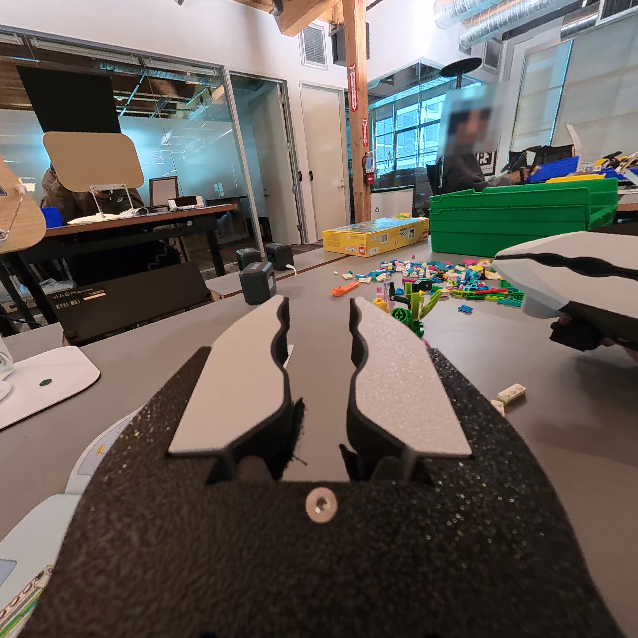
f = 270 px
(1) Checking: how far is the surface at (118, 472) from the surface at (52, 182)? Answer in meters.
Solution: around 2.368 meters
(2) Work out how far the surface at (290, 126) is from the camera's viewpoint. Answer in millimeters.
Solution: around 4233 millimeters
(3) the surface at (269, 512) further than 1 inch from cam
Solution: yep
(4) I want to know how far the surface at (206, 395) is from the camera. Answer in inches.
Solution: around 3.0 inches
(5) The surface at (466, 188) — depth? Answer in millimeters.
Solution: around 1846 millimeters
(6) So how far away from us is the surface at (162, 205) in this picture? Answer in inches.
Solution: around 93.0 inches
